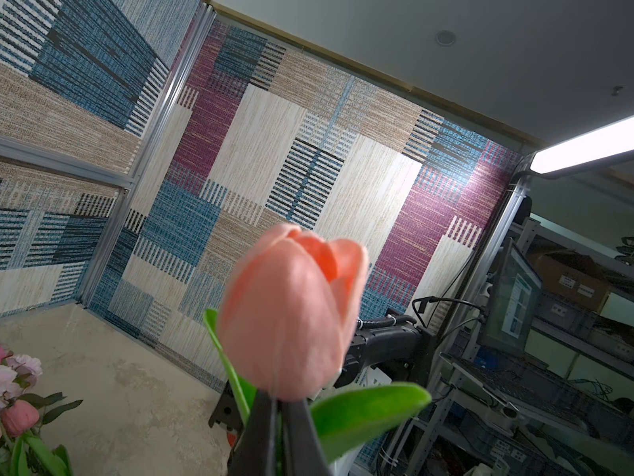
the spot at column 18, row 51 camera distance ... 39.2 cm
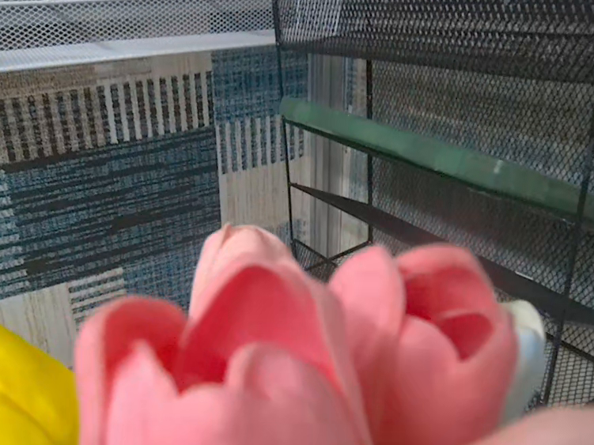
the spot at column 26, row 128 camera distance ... 53.9 cm
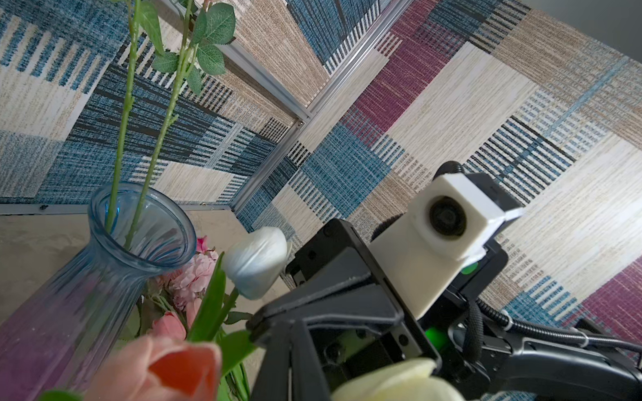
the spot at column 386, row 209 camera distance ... 80.5 cm
